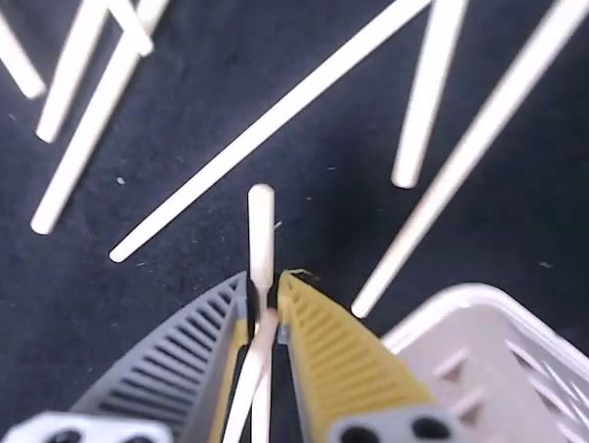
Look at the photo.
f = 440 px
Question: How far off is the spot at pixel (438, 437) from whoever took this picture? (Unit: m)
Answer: 0.078 m

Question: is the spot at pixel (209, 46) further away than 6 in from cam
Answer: no

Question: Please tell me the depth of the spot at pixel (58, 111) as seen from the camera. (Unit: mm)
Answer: 126 mm

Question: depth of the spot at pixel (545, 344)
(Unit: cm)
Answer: 16.2 cm

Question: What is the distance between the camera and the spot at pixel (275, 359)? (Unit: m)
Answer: 0.176 m

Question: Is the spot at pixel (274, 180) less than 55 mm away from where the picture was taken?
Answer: no

